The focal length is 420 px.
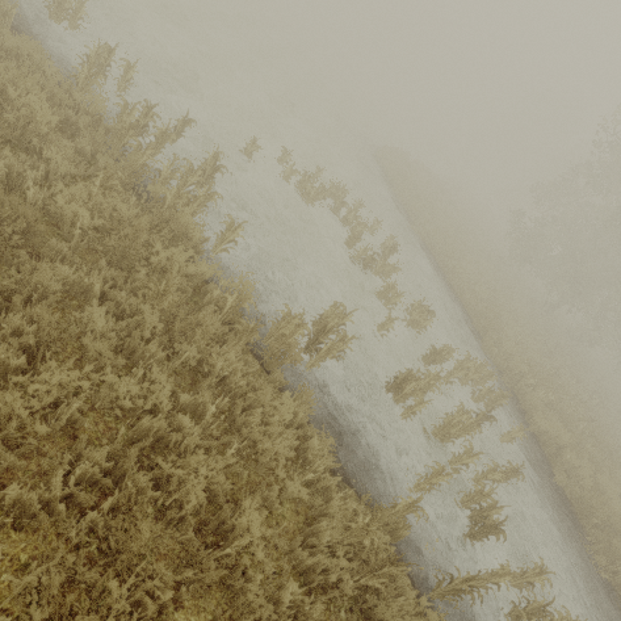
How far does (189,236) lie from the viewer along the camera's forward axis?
5836 mm

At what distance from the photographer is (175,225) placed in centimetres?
576

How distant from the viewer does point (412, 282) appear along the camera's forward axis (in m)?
14.3

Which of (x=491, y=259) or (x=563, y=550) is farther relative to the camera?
(x=491, y=259)

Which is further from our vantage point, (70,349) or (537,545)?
(537,545)

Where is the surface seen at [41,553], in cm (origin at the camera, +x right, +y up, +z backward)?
(-197, -178, -290)

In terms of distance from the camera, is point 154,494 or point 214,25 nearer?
point 154,494

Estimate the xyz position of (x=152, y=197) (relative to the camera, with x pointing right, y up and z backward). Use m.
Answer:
(-2.57, 1.81, -6.78)

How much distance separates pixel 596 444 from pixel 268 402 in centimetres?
1470

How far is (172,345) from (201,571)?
7.97 feet

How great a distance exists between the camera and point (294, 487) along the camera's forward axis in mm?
4897

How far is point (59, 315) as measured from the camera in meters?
4.24

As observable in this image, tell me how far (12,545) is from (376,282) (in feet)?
34.2

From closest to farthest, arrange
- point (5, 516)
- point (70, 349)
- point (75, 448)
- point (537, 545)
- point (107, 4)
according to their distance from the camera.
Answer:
1. point (5, 516)
2. point (75, 448)
3. point (70, 349)
4. point (537, 545)
5. point (107, 4)

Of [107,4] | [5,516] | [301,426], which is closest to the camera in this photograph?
[5,516]

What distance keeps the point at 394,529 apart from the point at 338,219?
985cm

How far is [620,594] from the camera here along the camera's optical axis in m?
9.54

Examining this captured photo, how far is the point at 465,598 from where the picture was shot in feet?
19.6

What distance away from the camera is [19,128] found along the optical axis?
5184 mm

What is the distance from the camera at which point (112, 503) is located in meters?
3.28
